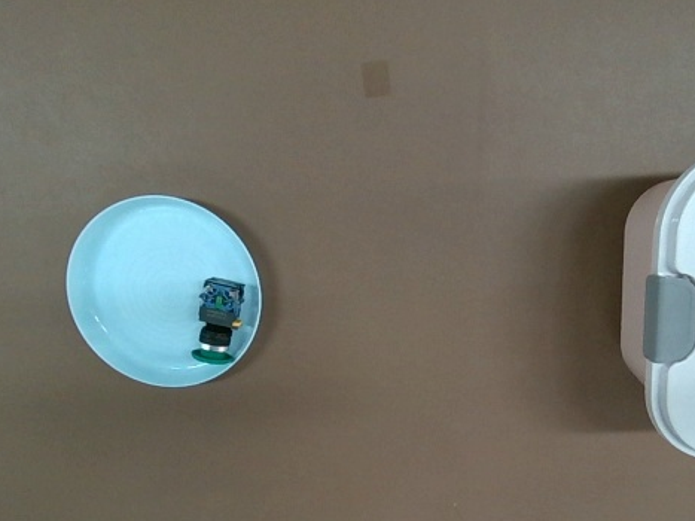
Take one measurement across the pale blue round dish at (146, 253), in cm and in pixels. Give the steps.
Real size ≈ 18.5 cm
Edge pixels: (164, 195), (164, 386)
Apparent size = 386 - 195 = 191 px
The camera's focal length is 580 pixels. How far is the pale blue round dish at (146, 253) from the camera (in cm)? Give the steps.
Distance = focal length * real size / apparent size = 580 * 18.5 / 191 = 56.2 cm
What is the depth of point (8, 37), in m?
0.505
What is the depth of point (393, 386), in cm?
58.7
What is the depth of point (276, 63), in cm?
51.1
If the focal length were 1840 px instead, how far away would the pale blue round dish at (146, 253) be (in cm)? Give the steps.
Distance = focal length * real size / apparent size = 1840 * 18.5 / 191 = 178.2 cm
